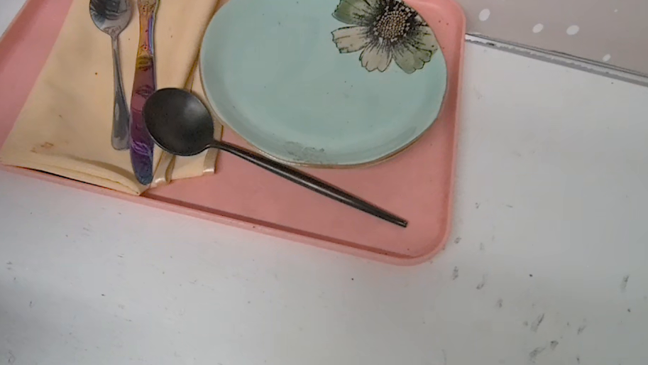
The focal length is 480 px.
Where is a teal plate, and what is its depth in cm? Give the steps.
Position in the image: (314, 46)
Edges: (201, 70), (446, 70)
Size in the image = 446 - 201 = 245 px
True size ≈ 19.5 cm
Distance from the camera = focal length · true size / size in the image = 480 · 19.5 / 245 = 38.2 cm
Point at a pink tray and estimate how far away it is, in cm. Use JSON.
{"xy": [243, 197], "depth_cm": 35.0}
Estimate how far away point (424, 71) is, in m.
0.39
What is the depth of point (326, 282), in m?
0.33
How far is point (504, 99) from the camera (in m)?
0.41
